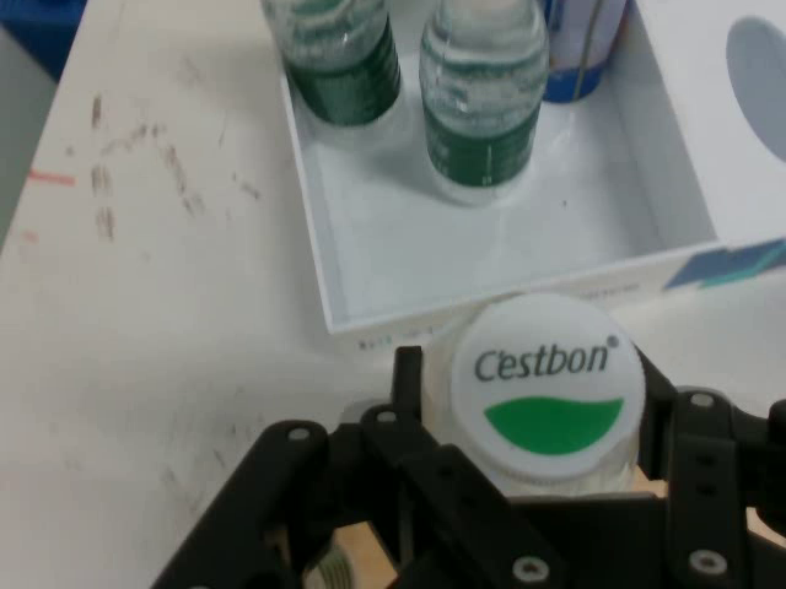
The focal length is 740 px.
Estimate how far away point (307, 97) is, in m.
0.416
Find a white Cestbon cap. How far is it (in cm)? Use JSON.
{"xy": [545, 388], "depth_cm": 15.4}
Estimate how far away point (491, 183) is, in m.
0.414
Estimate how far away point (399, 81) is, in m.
0.437
